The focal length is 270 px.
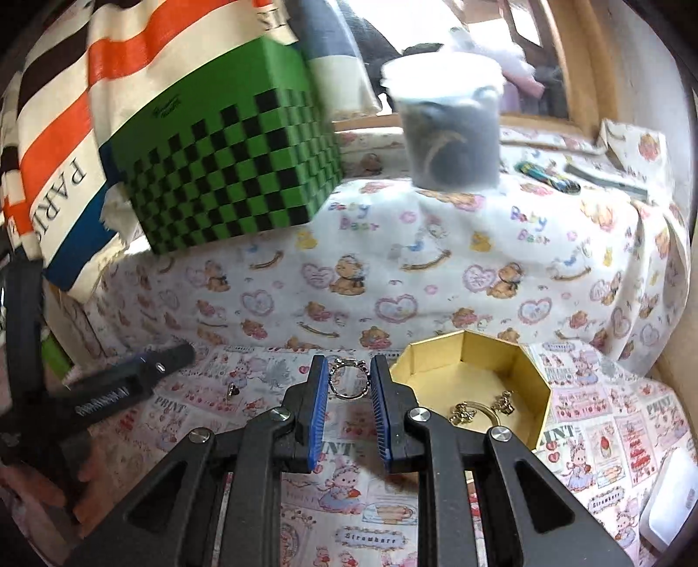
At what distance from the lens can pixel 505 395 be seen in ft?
0.575

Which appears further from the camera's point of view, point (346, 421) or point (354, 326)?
point (354, 326)

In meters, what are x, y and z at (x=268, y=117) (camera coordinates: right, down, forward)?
(-0.048, -0.105, 0.129)

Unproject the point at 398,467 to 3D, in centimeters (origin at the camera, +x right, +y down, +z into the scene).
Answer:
(1.5, 5.2, 6.7)

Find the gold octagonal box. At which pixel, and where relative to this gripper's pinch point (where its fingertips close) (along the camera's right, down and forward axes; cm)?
(529, 384), offset (13.7, 3.2, 3.3)

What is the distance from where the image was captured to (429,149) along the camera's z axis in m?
0.168

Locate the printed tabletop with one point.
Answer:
(611, 414)

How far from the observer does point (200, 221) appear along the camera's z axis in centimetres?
18.1

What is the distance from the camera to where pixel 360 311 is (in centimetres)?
23.4

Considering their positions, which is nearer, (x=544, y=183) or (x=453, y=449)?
(x=453, y=449)

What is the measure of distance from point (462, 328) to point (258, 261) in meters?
0.192

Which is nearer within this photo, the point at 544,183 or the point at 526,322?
the point at 544,183

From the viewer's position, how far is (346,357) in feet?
0.839

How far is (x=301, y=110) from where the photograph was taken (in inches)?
5.97

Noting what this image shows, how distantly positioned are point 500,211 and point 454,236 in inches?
1.56

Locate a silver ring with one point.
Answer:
(348, 379)

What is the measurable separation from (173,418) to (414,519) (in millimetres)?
237

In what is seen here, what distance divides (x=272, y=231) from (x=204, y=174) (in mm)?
71

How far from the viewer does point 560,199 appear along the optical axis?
14.6 cm

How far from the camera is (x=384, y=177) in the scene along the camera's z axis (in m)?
0.242
